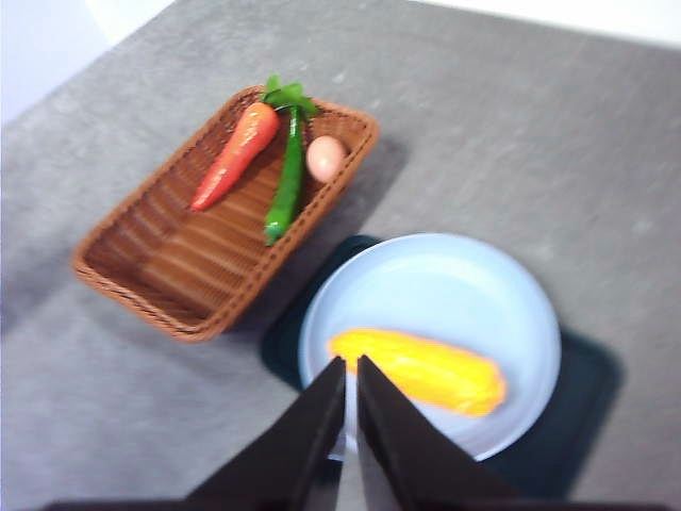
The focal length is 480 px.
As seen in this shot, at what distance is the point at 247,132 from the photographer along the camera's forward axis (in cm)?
52.3

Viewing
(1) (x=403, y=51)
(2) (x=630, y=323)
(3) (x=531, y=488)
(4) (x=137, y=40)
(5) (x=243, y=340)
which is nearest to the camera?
(3) (x=531, y=488)

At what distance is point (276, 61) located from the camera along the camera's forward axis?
2.315ft

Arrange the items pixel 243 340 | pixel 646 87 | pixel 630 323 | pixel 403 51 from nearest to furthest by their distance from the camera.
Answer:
pixel 630 323 < pixel 243 340 < pixel 646 87 < pixel 403 51

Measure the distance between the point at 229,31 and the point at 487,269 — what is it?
1.995ft

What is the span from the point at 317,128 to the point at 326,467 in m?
0.48

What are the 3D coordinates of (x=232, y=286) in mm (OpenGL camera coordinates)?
(-113, -32, -466)

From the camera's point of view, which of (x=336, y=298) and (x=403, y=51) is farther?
(x=403, y=51)

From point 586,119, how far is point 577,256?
0.610 feet

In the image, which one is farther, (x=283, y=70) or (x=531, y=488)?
(x=283, y=70)

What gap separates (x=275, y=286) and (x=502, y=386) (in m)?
0.23

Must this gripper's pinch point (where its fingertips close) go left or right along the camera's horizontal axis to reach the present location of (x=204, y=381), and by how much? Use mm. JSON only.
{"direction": "left", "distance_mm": 128}

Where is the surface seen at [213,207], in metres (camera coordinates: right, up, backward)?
(-0.151, 0.052, -0.536)

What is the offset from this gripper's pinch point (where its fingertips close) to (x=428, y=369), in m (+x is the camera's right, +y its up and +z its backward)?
(0.057, -0.055, -0.226)

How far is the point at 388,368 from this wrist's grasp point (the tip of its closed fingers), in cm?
24.5

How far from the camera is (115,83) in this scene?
29.39 inches

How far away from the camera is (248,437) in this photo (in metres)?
0.39

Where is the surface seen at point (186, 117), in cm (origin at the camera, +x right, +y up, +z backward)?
(-22.3, 18.8, -66.2)

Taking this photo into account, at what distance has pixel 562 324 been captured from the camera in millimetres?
402

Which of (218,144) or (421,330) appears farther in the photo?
(218,144)

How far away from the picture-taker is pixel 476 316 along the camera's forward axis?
411 millimetres

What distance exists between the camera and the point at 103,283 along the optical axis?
0.43 m

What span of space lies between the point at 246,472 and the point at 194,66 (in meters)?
0.77

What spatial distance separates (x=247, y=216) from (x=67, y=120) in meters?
0.39

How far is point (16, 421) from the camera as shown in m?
0.43

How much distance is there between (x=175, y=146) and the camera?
24.76 inches

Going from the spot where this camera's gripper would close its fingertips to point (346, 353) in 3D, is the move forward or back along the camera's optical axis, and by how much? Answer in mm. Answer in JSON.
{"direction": "forward", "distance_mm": 256}
